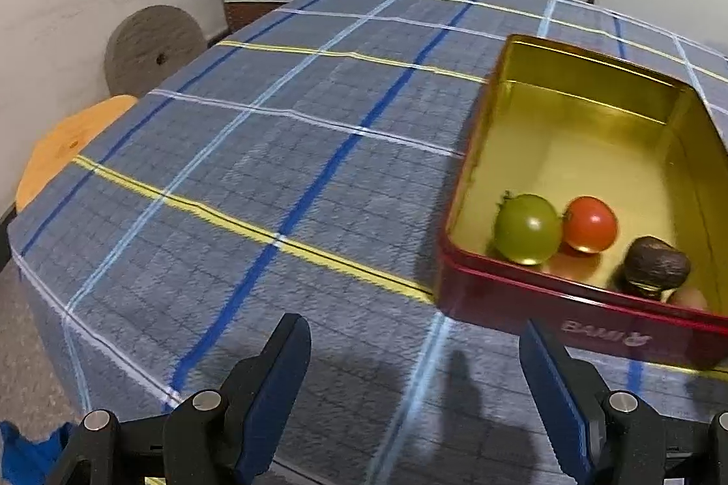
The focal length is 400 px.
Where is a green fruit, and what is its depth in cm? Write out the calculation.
Location: (528, 229)
Endpoints: (494, 222), (561, 236)
Apparent span = √((561 - 494)² + (236 - 222)²) = 68 px
Real span ≈ 3.5 cm
Distance = focal length · real span / apparent span = 400 · 3.5 / 68 = 20.6 cm
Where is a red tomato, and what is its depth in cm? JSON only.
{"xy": [590, 223], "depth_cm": 19.9}
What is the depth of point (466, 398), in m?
0.164
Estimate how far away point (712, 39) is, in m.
0.699
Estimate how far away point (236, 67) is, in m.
0.363
